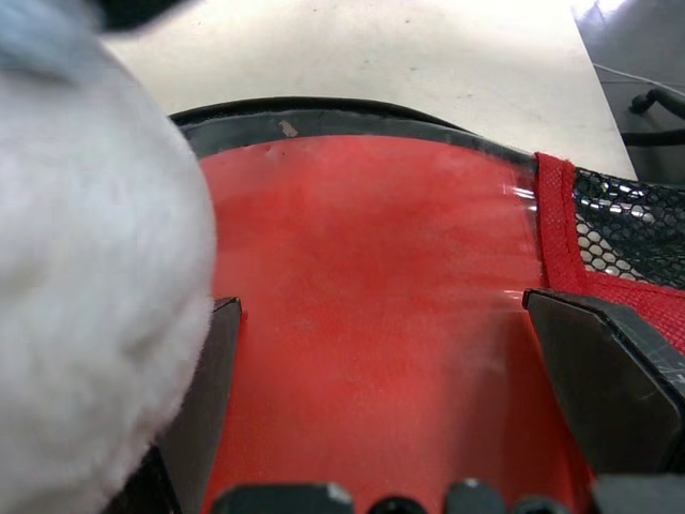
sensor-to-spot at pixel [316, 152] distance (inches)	5.4
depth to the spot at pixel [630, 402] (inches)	2.7
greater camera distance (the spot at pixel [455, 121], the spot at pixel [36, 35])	spot at pixel [455, 121]
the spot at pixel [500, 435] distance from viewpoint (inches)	3.8
